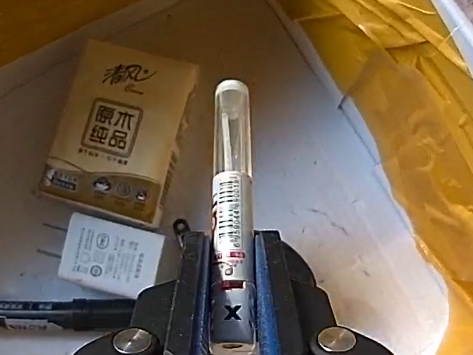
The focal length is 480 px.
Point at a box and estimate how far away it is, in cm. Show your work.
Position in the image: (116, 141)
Edge pixels: (97, 210), (141, 52)
Apparent size = sqrt((141 - 97)**2 + (210 - 52)**2) = 164 px
Actual size ~ 7.3 cm
Distance from the camera = focal length * actual size / apparent size = 480 * 7.3 / 164 = 21.4 cm
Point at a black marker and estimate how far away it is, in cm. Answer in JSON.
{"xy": [81, 314], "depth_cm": 19.6}
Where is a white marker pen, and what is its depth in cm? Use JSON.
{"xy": [233, 325], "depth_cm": 10.5}
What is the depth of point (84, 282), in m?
0.191
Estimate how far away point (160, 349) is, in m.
0.079
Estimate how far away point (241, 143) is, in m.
0.141
